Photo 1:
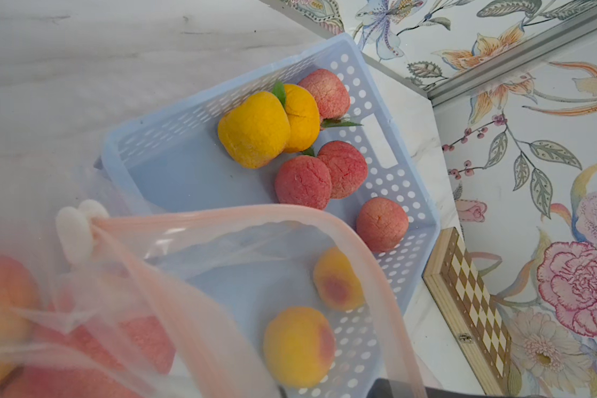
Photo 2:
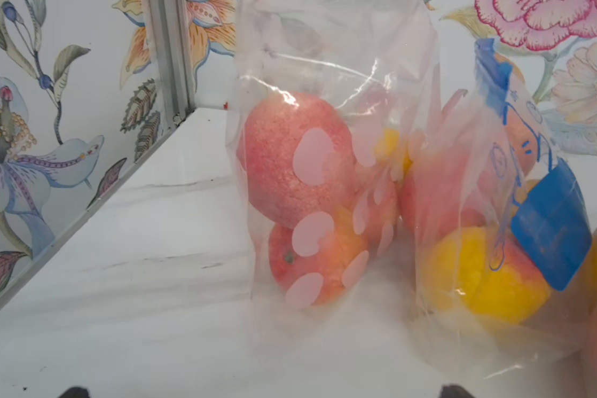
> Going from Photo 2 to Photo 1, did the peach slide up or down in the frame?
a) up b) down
b
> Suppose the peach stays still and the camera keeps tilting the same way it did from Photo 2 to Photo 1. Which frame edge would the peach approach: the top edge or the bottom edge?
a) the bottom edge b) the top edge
a
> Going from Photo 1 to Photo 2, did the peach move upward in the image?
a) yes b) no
a
